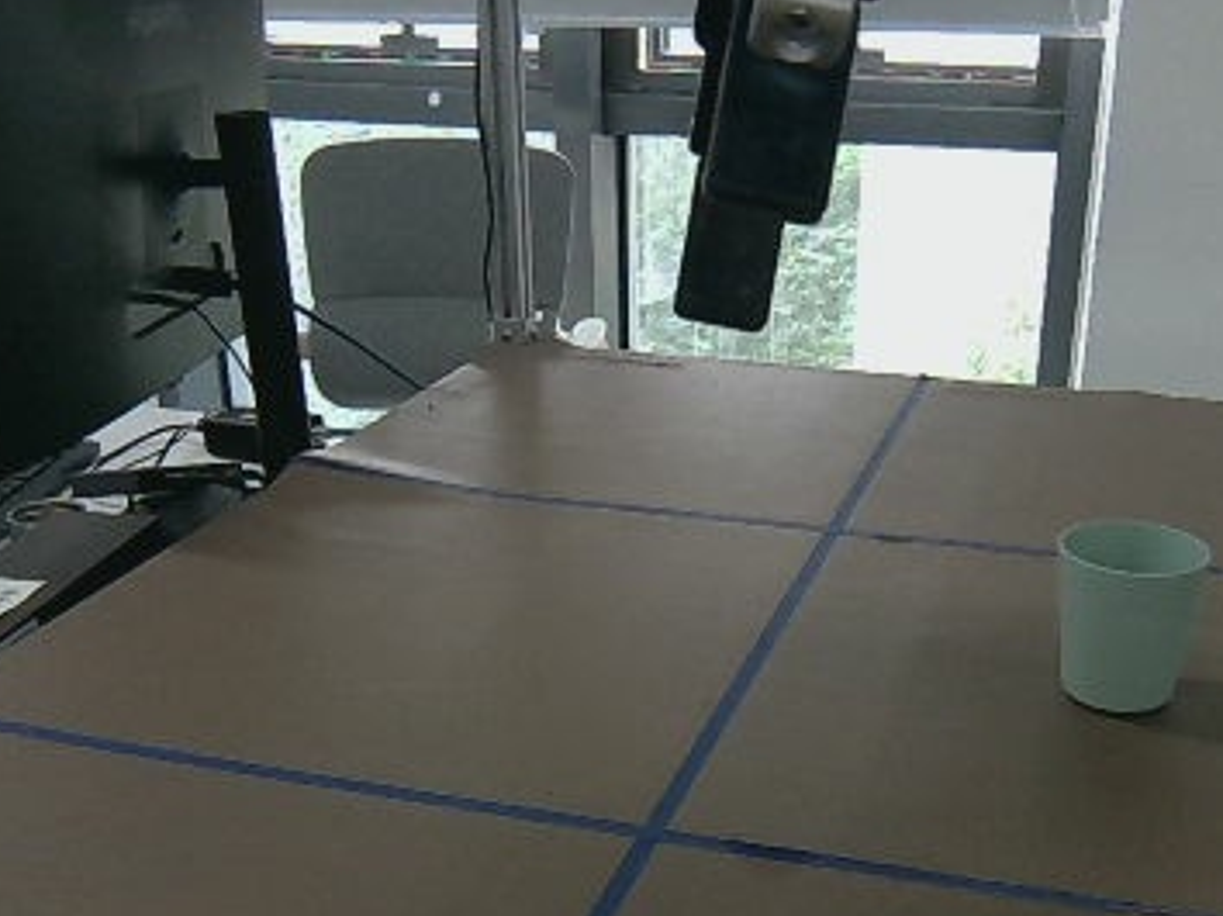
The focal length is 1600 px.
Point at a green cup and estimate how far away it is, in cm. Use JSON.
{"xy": [1127, 578], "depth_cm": 80.2}
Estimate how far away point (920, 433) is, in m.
1.260
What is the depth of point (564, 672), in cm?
86.7
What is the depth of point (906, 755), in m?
0.796
